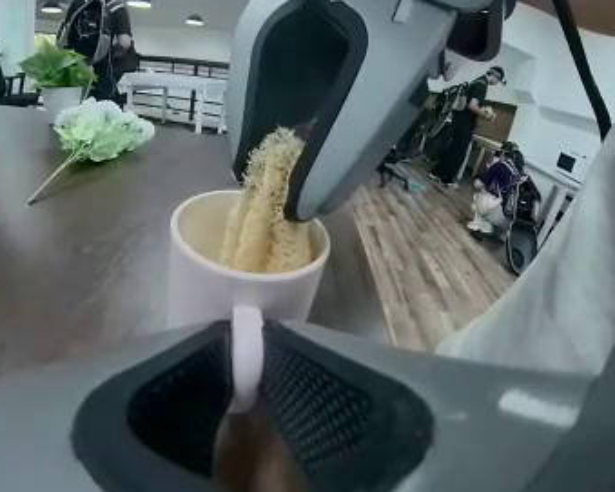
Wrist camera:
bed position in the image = Can't see any bed
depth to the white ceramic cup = 11.6 centimetres
